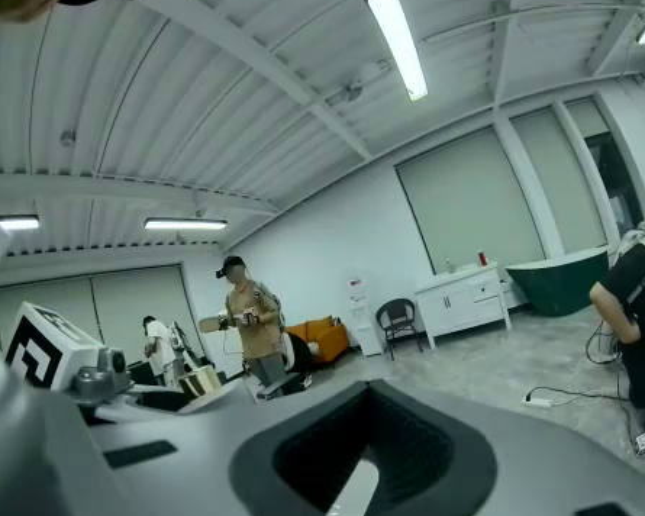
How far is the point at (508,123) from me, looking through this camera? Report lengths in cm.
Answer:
206.8 centimetres
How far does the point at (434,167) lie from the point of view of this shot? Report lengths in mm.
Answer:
2775 millimetres
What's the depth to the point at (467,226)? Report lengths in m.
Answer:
2.551 metres
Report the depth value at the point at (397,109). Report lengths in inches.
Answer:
91.4 inches
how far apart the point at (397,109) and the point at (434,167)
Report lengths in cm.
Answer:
98.1 centimetres
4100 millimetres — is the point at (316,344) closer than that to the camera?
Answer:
yes
